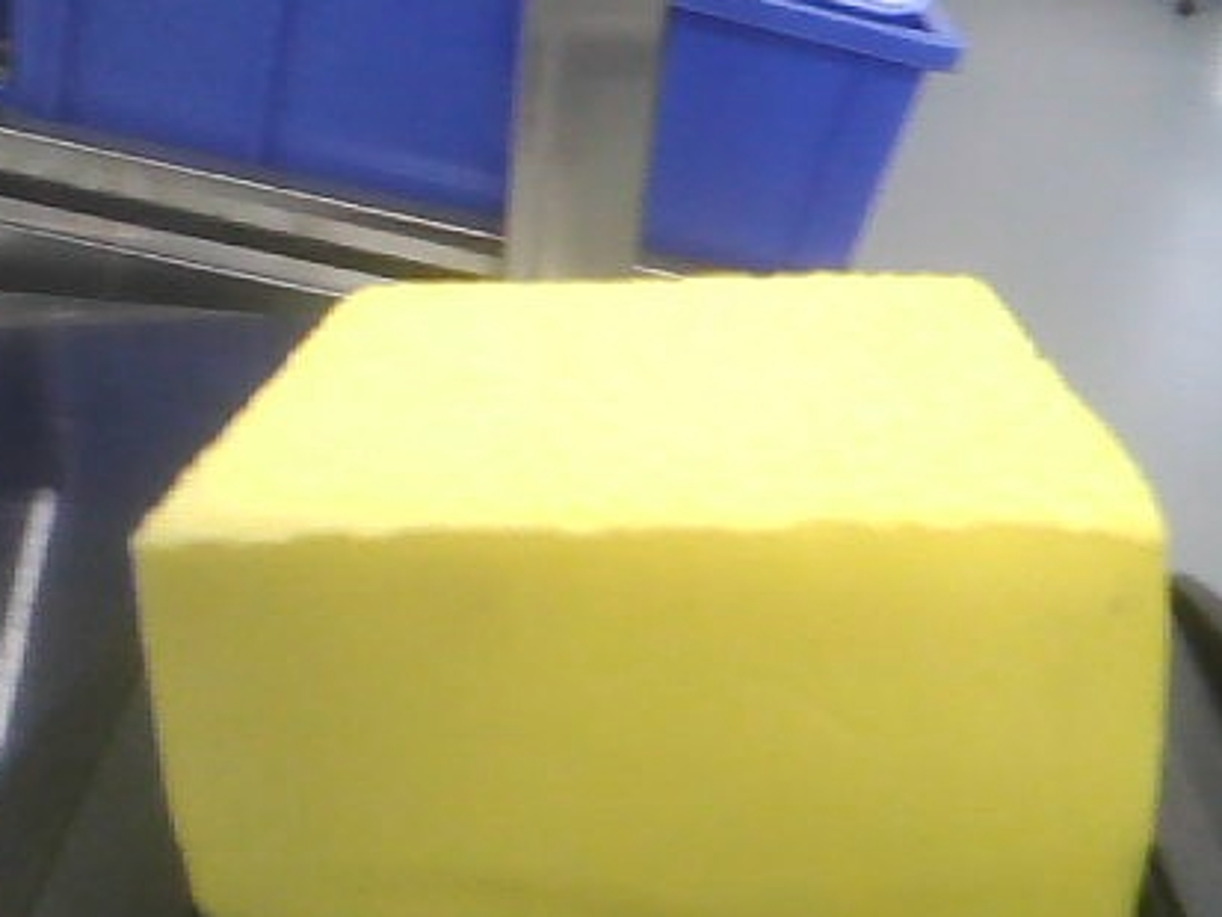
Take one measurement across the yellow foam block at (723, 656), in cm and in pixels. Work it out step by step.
Real size: about 5.4 cm
Opposite edges: (146, 656), (1167, 656)
Size in pixels = 1167 - 146 = 1021 px
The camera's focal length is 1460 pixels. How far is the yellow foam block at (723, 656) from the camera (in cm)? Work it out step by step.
Distance from the camera = focal length * real size / size in pixels = 1460 * 5.4 / 1021 = 7.7 cm
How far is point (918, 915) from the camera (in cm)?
8.2
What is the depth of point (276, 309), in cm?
66.8
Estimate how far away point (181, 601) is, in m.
0.07
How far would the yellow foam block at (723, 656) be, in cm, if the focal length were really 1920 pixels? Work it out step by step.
Distance from the camera = focal length * real size / size in pixels = 1920 * 5.4 / 1021 = 10.2 cm
